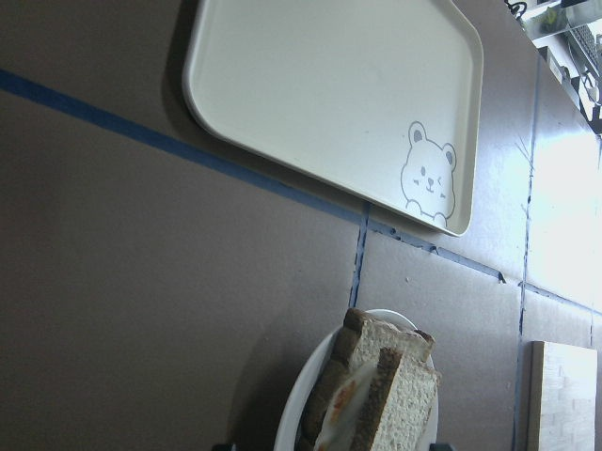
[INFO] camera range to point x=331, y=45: 0.35 meters.
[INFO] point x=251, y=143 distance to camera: 0.28 meters.
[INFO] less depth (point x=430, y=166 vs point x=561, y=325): Point x=430, y=166.
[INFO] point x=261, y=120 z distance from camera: 0.29 meters.
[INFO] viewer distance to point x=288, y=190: 0.31 meters.
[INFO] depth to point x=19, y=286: 0.19 meters.
